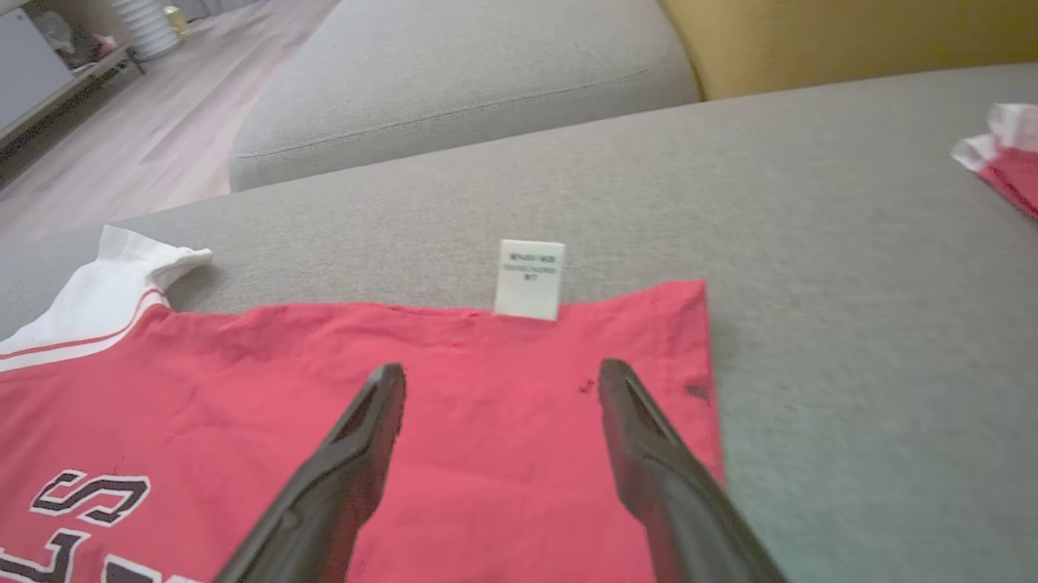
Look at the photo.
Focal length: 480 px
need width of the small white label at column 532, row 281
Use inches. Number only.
1.1
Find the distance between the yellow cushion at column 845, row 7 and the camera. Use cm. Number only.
36.4
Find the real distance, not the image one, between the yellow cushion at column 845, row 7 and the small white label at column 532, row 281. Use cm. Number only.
38.3
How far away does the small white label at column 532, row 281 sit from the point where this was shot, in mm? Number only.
209
